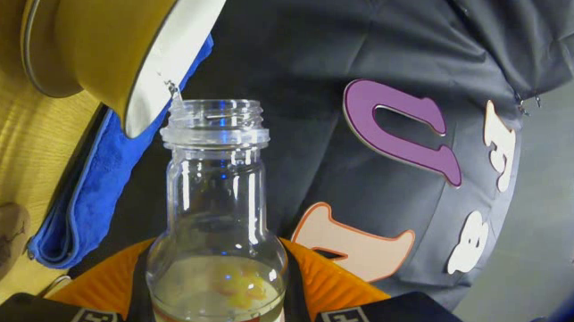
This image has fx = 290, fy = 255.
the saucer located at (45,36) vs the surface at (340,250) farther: the surface at (340,250)
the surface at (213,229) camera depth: 104 mm
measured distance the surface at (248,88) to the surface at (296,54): 137 mm
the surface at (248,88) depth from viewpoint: 565 mm
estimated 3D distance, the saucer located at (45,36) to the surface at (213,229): 113 mm
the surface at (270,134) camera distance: 577 mm
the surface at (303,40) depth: 573 mm
